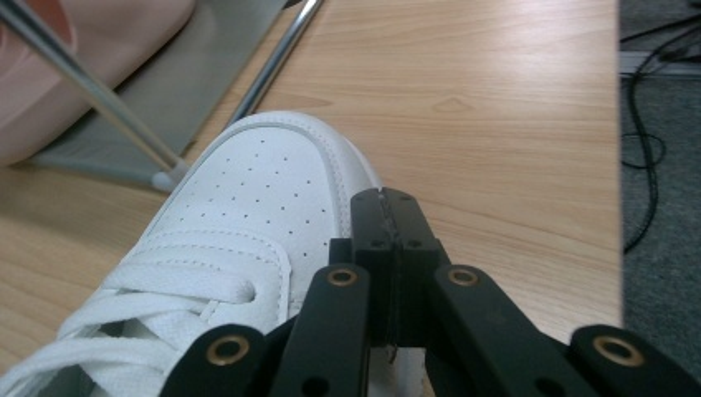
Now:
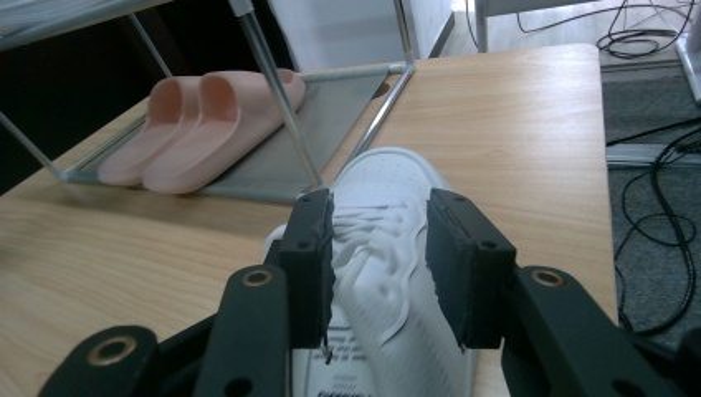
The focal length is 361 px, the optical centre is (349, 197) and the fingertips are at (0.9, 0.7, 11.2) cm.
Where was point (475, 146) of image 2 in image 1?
[421, 91]
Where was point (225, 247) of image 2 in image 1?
[52, 258]
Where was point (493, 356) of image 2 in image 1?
out of view
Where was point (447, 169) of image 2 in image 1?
[376, 133]
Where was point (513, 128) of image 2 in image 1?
[480, 60]
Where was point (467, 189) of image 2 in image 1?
[403, 168]
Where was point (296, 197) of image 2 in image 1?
[152, 180]
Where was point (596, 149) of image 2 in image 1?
[603, 100]
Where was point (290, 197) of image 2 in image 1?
[144, 179]
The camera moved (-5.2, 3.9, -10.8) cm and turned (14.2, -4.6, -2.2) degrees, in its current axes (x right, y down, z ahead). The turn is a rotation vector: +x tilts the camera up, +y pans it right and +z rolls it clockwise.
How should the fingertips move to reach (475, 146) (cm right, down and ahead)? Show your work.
In image 1: (421, 91)
Lens distortion: small
With the camera's turn undone = (421, 91) rotated by (-14.2, 4.6, 2.2) degrees = (451, 186)
Disparity in y = 186 - 146 = 40 px
Pixels from centre = 186 - 197 = -11 px
Depth = (focal length * move down - pixels from centre * move ahead) / disparity = (361 * 3.9 - (-11) * (-10.8)) / 40 = (1407.9 - 118.8) / 40 = 1289.1 / 40 = 32.2 cm
Right of the camera = (x - centre x) * depth / focal length = (475 - 349) * 32.2 / 361 = 11.2 cm
Down from the camera = (y - centre y) * depth / focal length = (146 - 197) * 32.2 / 361 = -4.5 cm
Offset = (right, down, depth) - fingertips = (11.2, -4.5, 32.2) - (0.9, 0.7, 11.2) = (10.3, -5.2, 21.0) cm
Would closing now pinch that exact spot? no
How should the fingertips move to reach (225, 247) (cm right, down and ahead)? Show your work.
In image 1: (52, 258)
Lens distortion: small
With the camera's turn undone = (52, 258) rotated by (-14.2, 4.6, 2.2) degrees = (76, 338)
Disparity in x = 76 - 225 = -149 px
Pixels from centre = 76 - 349 = -273 px
Depth = (focal length * move right - pixels from centre * move ahead) / disparity = (361 * (-5.2) - (-273) * (-10.8)) / (-149) = (-1877.2 - 2948.4) / (-149) = -4825.6 / (-149) = 32.4 cm
Right of the camera = (x - centre x) * depth / focal length = (225 - 349) * 32.4 / 361 = -11.1 cm
Down from the camera = (y - centre y) * depth / focal length = (247 - 197) * 32.4 / 361 = 4.5 cm
Offset = (right, down, depth) - fingertips = (-11.1, 4.5, 32.4) - (0.9, 0.7, 11.2) = (-12.0, 3.8, 21.2) cm
Would closing now pinch that exact spot? no
